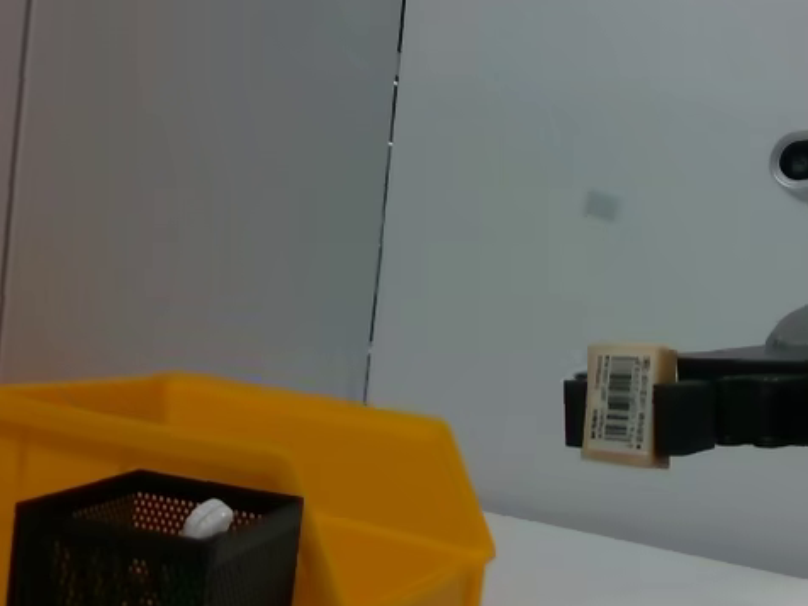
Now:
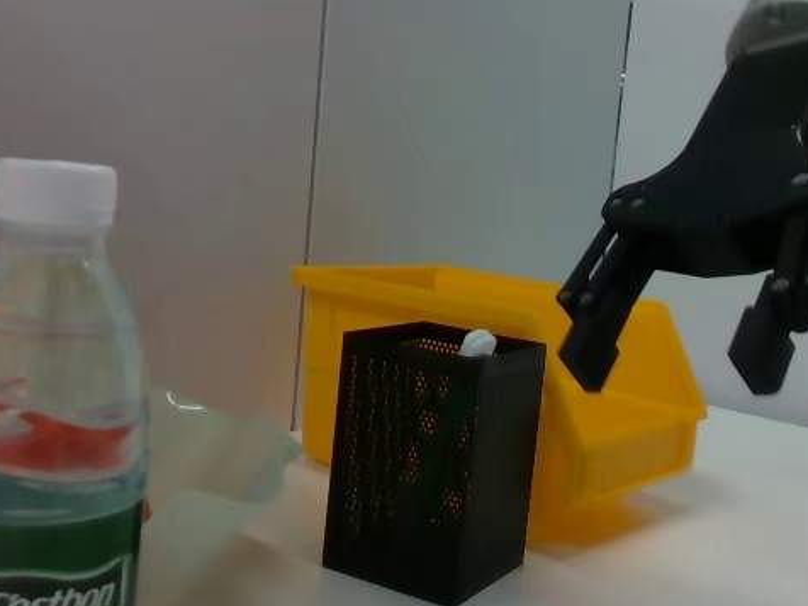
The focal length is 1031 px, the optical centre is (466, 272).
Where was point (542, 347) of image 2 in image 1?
[298, 502]
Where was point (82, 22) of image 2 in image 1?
out of view
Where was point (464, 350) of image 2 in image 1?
[190, 529]
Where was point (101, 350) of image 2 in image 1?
out of view
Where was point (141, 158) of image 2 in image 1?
out of view
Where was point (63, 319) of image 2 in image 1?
out of view
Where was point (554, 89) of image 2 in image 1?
[313, 164]
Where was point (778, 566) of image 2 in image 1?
out of view
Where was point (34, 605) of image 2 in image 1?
out of view
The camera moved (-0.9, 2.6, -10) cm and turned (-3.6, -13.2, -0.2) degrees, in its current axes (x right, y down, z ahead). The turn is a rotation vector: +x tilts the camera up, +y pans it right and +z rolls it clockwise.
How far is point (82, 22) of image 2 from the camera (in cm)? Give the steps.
In image 1: out of view, so can't triangulate
Depth ~ 55.1 cm
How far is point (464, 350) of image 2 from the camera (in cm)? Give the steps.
In image 1: (190, 529)
Lens distortion: small
Corrected for the turn = (190, 529) rotated by (3.6, 13.2, 0.2) degrees = (435, 453)
Shift in y = 453 - 350 = 103 px
Pixels from centre = 453 - 272 = 181 px
Depth = (focal length * move down - pixels from centre * move ahead) / shift = (1031 * 2.6 - 181 * (-10)) / 103 = (2680.6 - (-1810)) / 103 = 4490.6 / 103 = 43.6 cm
